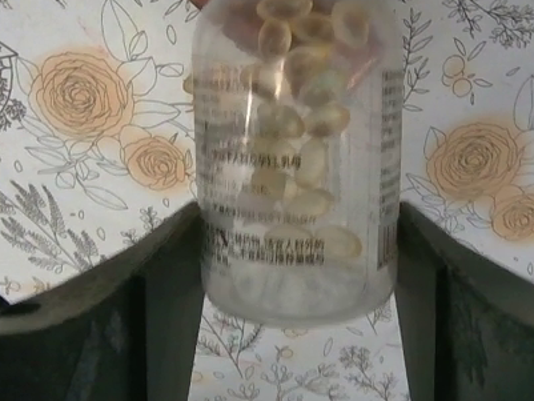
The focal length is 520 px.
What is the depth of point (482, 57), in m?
0.213
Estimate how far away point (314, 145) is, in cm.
10.8
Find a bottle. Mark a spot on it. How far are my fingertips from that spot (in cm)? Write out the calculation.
Where the fingertips would meet: pixel (296, 210), depth ≈ 14.9 cm
Bottle: pixel (298, 57), depth ≈ 10.6 cm
Forward = object depth - fingertip depth = 10.6 - 14.9 = -4.3 cm
Right of the fingertips ≈ 0.1 cm
Down from the fingertips ≈ -3.7 cm
Straight-line distance = √(forward² + right² + down²) = √((-4.3)² + 0.1² + (-3.7)²) = 5.7 cm
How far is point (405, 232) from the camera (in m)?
0.121
